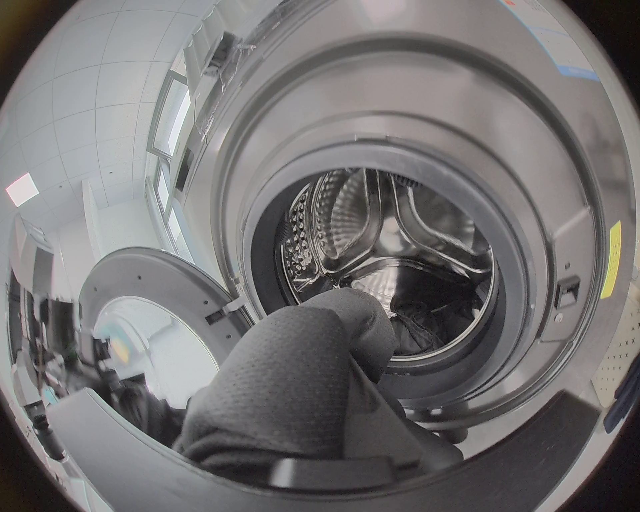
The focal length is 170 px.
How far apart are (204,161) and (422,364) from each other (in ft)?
1.38

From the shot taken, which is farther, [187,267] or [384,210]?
[384,210]

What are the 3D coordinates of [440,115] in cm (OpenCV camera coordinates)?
(6.7, -7.8, 6.7)

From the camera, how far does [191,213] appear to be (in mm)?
263

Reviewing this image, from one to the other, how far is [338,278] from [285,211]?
1.149 feet

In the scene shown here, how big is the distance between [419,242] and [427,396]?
0.30 meters

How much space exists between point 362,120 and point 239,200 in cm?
16.3

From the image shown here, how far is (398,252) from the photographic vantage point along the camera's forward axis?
0.39 m

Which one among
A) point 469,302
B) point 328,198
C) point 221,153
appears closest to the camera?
point 221,153

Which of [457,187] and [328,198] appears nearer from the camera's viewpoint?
[457,187]

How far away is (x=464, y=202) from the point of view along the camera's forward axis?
0.253 feet

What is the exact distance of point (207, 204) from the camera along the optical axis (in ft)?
0.72

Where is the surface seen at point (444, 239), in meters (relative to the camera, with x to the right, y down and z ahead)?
(0.271, -0.035, 0.328)

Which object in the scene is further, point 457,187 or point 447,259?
point 447,259

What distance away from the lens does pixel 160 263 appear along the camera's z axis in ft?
0.72

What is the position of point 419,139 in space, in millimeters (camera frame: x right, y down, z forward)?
(57, -67, 79)

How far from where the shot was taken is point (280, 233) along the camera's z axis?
0.24 m

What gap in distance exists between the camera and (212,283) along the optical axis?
0.846ft

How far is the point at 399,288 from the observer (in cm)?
44.0

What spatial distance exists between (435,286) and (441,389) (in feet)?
0.94

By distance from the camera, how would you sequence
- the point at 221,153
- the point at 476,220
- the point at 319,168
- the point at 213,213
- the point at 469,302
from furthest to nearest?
1. the point at 469,302
2. the point at 213,213
3. the point at 221,153
4. the point at 319,168
5. the point at 476,220

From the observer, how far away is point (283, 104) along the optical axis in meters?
0.11

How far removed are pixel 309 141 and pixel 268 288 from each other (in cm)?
21.5
